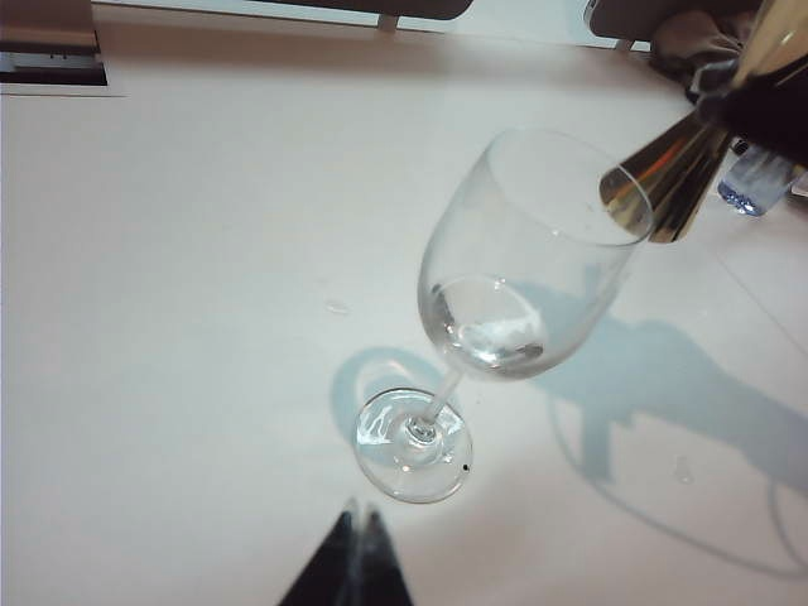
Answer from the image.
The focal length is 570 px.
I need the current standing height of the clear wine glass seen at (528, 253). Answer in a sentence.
As it sits, the clear wine glass seen at (528, 253) is 20.0 centimetres tall.
